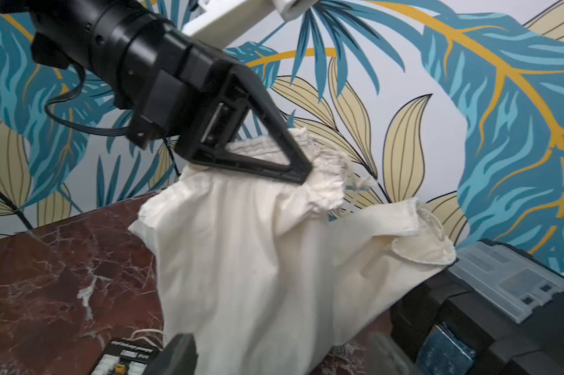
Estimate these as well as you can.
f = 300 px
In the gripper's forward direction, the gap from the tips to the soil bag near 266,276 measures 96 mm.
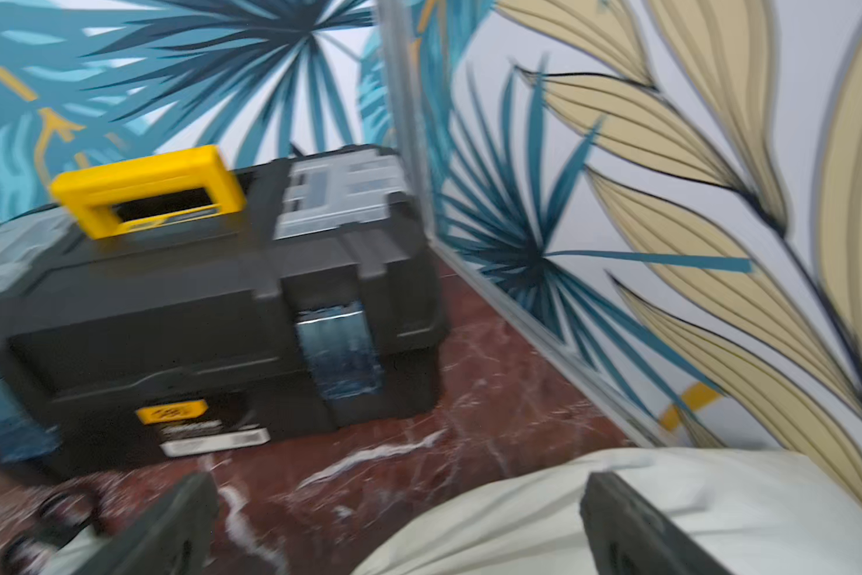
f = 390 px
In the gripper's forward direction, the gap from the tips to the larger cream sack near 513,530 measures 68 mm.
